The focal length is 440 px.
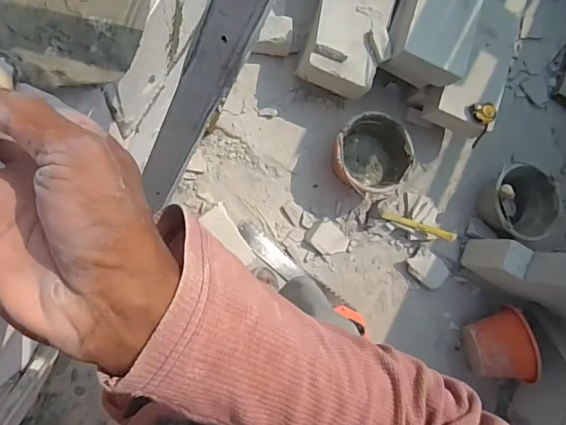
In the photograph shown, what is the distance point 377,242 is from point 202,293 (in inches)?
50.49

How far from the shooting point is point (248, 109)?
134.6 cm

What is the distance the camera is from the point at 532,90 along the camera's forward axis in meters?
1.59

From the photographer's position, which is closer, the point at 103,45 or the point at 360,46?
the point at 103,45

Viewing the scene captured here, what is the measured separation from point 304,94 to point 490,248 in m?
0.74

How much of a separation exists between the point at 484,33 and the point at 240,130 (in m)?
0.79

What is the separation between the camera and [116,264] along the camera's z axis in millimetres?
180

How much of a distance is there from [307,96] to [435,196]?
0.55 metres

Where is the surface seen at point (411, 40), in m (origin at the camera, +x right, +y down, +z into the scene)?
(0.381, -0.508, 1.330)

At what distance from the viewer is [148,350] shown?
0.19 meters

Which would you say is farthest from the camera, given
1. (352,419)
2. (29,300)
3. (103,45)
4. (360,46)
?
(360,46)

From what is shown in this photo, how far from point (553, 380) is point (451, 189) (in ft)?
2.10

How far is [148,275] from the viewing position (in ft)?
0.62

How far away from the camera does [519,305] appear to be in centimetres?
146.1

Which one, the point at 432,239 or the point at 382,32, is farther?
the point at 432,239

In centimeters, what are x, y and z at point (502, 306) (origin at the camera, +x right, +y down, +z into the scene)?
(71.5, 30.6, 147.0)

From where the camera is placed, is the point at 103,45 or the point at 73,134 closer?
the point at 73,134

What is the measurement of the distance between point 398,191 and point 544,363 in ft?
2.19

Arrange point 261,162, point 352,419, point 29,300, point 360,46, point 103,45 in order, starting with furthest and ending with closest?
point 261,162 > point 360,46 > point 103,45 > point 352,419 > point 29,300

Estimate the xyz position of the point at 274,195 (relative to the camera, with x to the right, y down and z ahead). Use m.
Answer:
(-0.028, -0.052, 1.381)

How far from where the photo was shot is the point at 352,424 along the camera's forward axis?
0.25m

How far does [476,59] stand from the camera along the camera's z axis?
1.35 metres

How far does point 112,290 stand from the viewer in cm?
18.3
